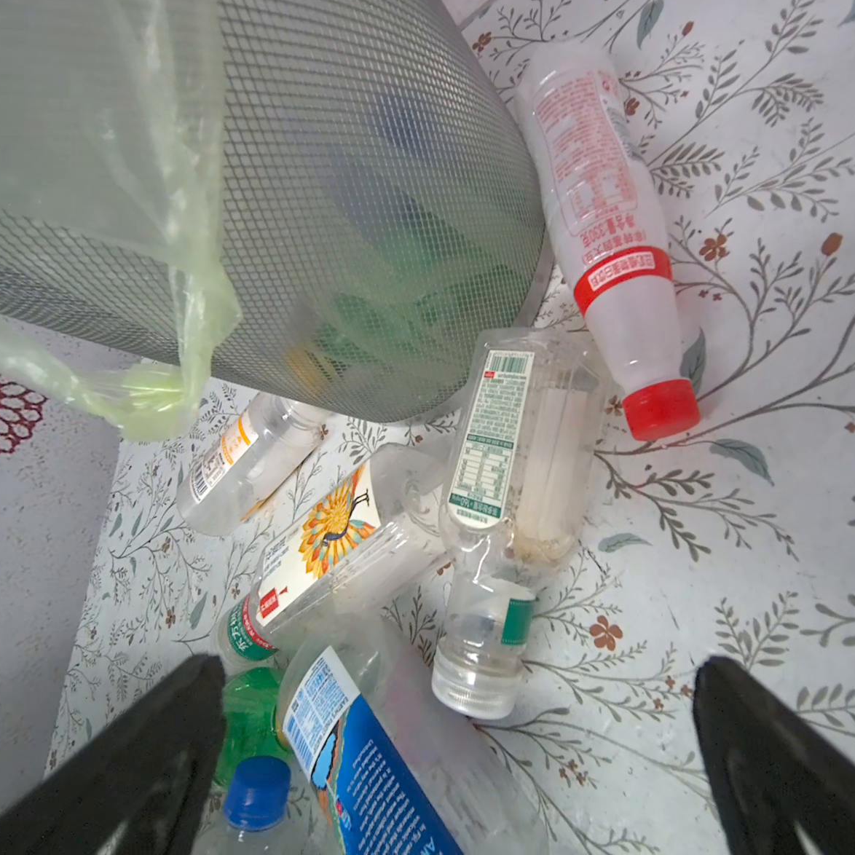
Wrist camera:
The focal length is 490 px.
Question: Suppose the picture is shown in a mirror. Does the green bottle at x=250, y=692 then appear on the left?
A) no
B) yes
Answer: A

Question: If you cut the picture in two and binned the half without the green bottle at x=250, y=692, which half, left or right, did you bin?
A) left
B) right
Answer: B

